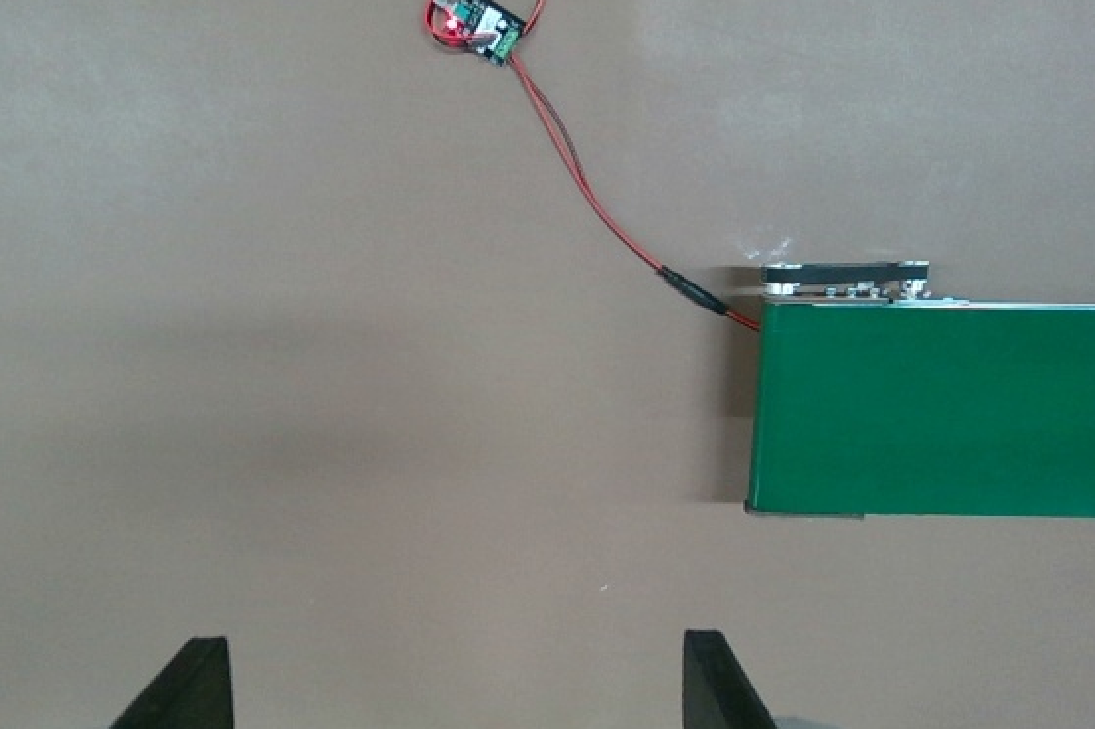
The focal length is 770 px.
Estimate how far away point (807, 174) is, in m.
0.56
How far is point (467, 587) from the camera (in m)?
0.65
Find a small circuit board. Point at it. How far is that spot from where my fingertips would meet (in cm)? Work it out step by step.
Where the fingertips would meet: at (462, 651), depth ≈ 16.4 cm
Small circuit board: at (489, 22), depth ≈ 53.3 cm
Forward = object depth − fingertip depth = 53.3 − 16.4 = 36.9 cm
Right of the fingertips ≈ -0.4 cm
Down from the fingertips ≈ -29.9 cm
Distance = √(forward² + right² + down²) = √(36.9² + (-0.4)² + (-29.9)²) = 47.5 cm
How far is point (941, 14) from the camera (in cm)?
52.8
